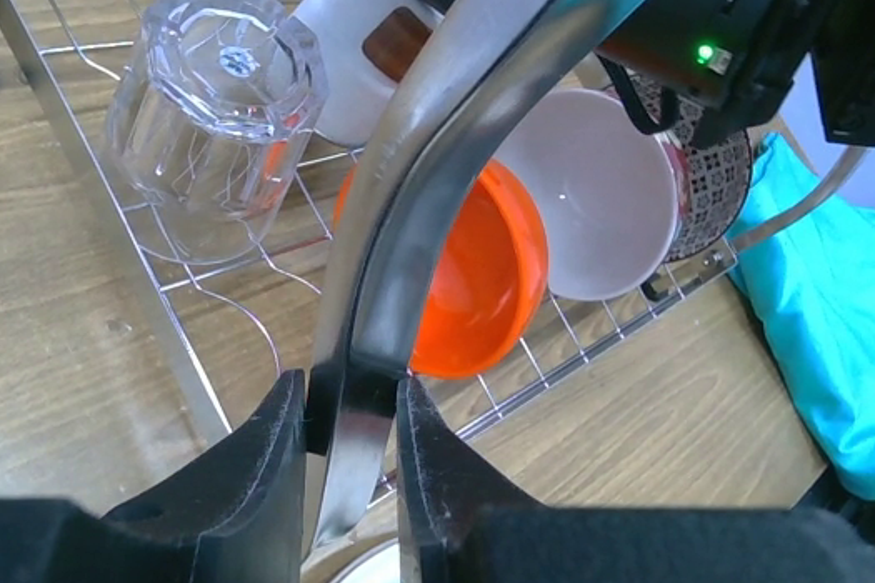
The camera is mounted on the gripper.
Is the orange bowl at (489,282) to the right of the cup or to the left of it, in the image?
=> right
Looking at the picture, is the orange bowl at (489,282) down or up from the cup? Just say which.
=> down
